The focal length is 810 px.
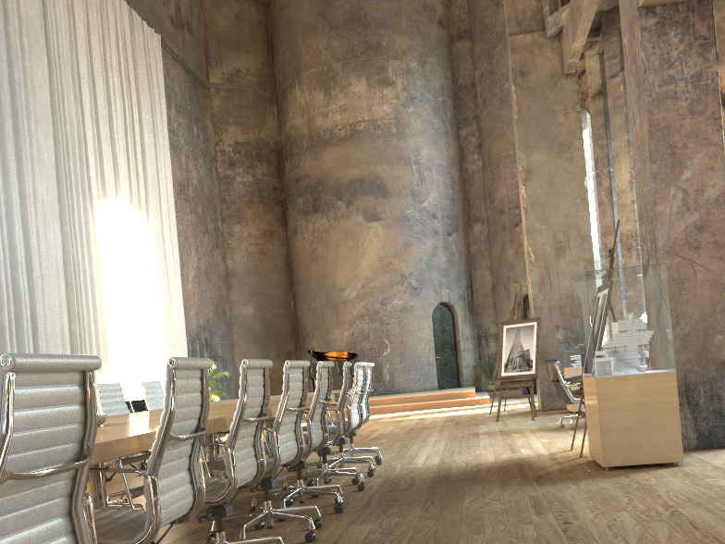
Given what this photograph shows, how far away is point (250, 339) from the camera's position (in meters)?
21.8

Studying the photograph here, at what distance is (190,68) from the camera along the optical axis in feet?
67.5

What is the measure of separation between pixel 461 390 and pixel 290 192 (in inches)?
305

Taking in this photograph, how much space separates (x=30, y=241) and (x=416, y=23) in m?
13.6

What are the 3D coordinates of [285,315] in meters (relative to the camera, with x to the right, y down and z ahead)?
(-2.16, 1.21, 22.72)

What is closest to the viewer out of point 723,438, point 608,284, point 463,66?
point 723,438

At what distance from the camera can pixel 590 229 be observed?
1412cm

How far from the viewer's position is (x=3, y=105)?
11.6 meters

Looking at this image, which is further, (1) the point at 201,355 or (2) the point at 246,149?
(2) the point at 246,149

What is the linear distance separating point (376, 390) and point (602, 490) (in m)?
15.6

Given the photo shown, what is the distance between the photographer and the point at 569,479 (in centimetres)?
587

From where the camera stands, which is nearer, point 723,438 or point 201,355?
point 723,438

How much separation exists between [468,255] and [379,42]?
6000mm

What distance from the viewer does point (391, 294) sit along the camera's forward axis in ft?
68.9

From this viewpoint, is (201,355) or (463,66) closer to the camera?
(201,355)

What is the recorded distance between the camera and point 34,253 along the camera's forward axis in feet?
39.0

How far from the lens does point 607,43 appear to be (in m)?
13.7

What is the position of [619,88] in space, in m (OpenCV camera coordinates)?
(4.07, -2.87, 13.48)

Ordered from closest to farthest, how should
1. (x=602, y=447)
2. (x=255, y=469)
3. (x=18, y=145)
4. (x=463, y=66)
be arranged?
(x=255, y=469), (x=602, y=447), (x=18, y=145), (x=463, y=66)

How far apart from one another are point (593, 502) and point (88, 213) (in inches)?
431

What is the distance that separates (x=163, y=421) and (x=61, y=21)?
12.8 m

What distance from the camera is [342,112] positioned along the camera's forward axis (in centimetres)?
2171

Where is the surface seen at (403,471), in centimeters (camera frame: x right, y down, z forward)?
(38, 180, 721)
